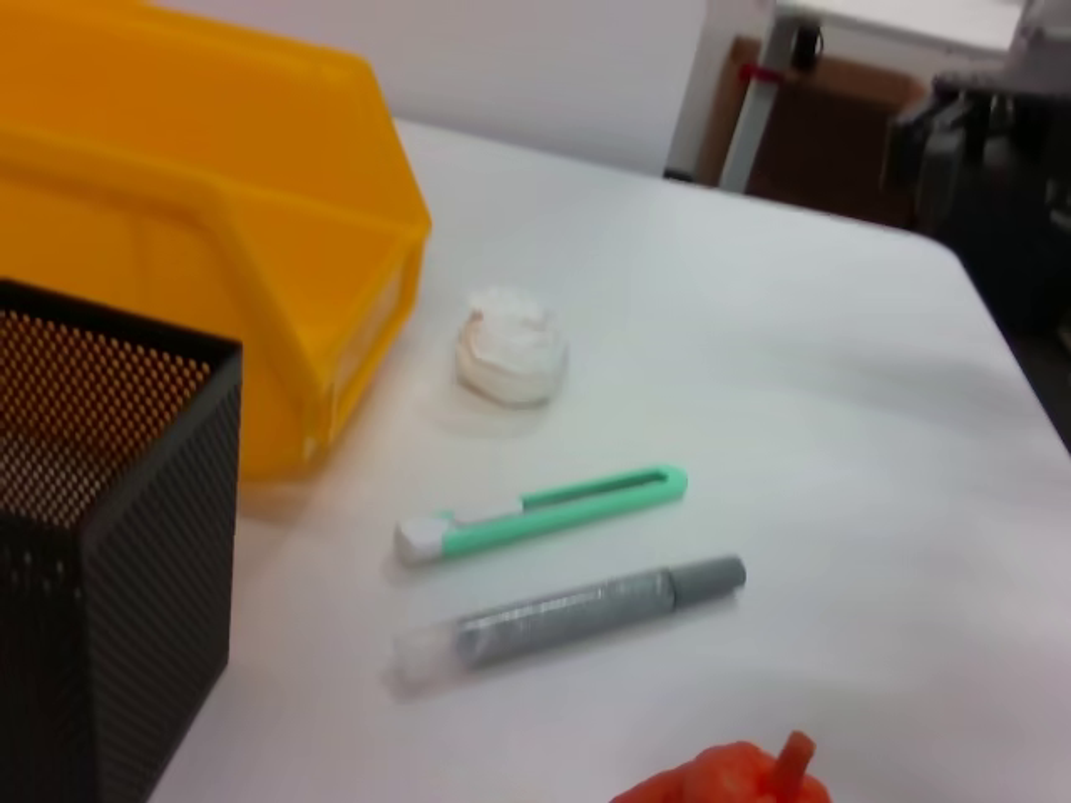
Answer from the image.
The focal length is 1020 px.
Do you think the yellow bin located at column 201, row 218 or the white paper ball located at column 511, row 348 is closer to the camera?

yellow bin

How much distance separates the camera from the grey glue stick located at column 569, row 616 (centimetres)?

32.9

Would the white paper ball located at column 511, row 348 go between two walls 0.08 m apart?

Yes

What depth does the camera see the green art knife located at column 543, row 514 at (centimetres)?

37.6

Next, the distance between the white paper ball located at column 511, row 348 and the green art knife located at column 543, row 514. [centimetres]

9.4

